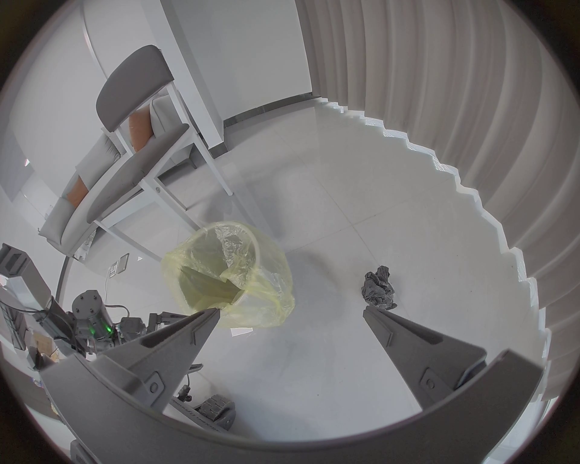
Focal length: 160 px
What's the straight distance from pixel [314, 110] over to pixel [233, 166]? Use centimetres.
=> 106.2 centimetres
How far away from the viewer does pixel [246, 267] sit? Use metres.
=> 0.302 metres
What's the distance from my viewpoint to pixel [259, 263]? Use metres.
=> 0.294 metres
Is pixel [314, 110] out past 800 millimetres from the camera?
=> Yep
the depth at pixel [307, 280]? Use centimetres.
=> 50.3 centimetres
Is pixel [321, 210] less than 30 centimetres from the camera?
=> Nope
